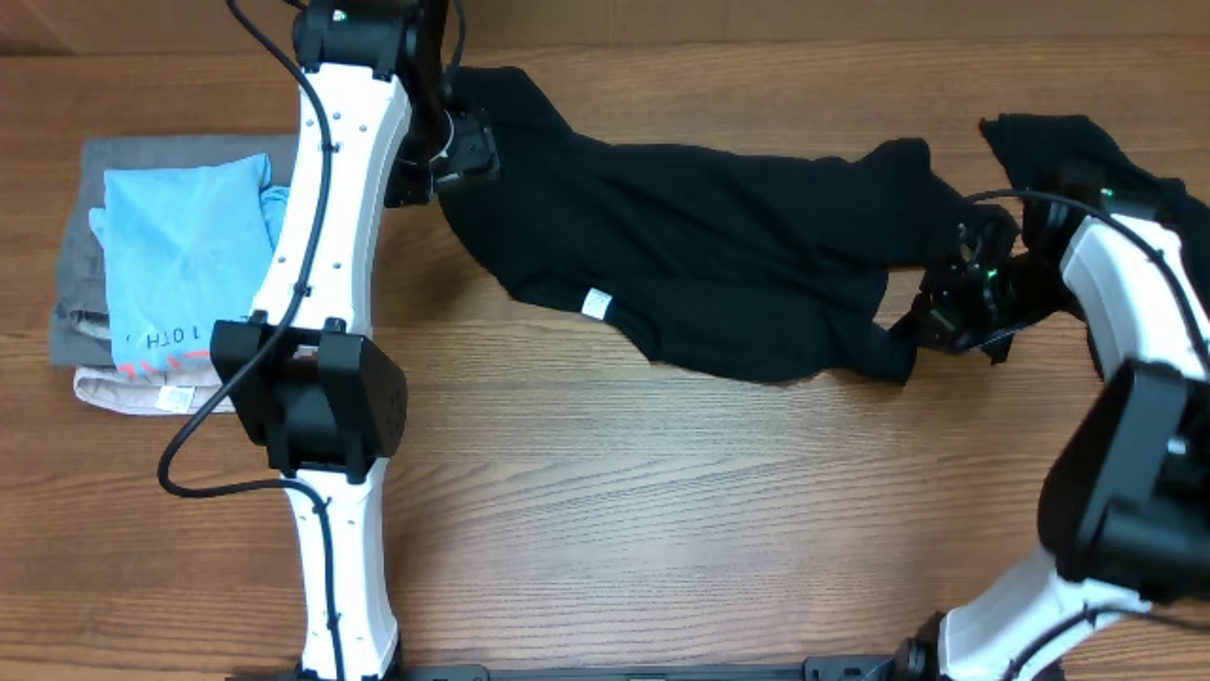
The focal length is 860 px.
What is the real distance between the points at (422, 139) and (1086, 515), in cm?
53.5
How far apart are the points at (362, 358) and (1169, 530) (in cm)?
46.5
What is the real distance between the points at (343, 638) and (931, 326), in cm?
56.5
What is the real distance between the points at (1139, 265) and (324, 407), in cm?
54.0
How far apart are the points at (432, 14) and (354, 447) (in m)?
0.34
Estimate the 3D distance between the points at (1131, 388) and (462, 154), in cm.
52.4
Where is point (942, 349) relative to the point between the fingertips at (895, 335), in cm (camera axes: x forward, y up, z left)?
-6.7, -1.3, -2.2
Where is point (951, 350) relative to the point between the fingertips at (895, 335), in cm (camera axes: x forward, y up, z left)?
-7.3, -1.4, -2.8
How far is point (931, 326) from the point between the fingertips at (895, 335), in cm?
8.9
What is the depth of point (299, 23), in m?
0.58
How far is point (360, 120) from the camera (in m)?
0.55
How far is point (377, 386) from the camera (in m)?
0.54
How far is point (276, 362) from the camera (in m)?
0.58
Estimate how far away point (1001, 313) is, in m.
0.74
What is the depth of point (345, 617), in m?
0.64
